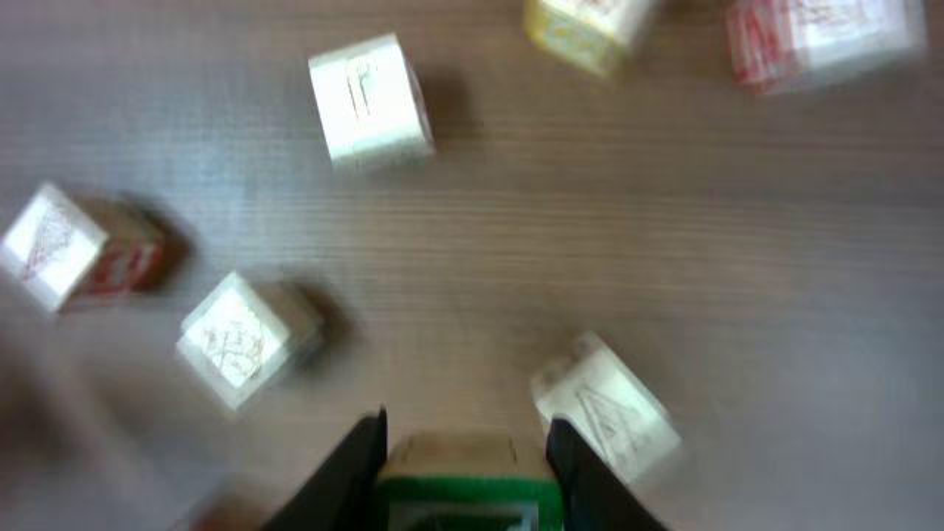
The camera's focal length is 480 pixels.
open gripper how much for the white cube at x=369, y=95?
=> About 0.033 m, judging by the image.
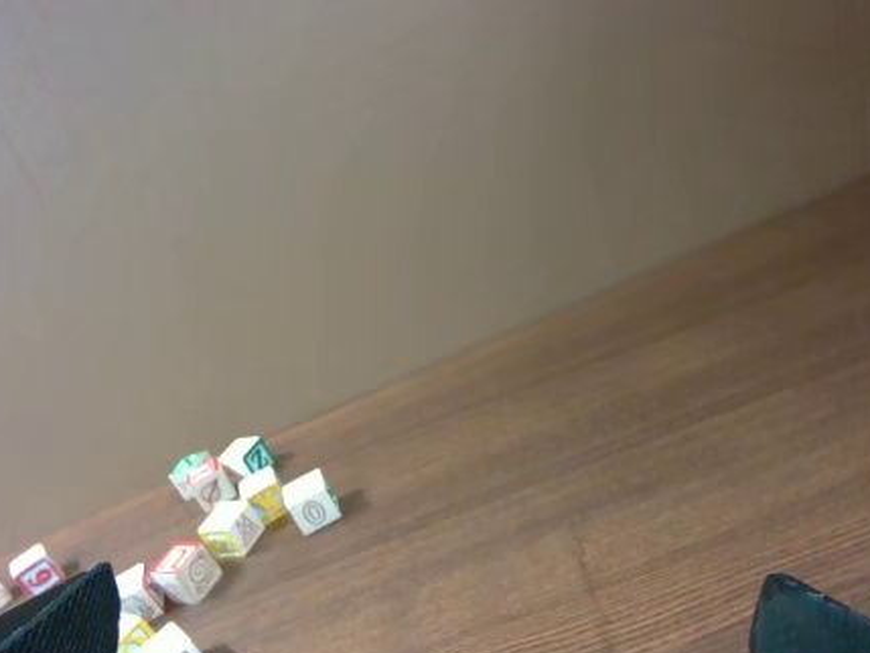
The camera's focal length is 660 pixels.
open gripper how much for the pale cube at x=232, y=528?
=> About 0.039 m, judging by the image.
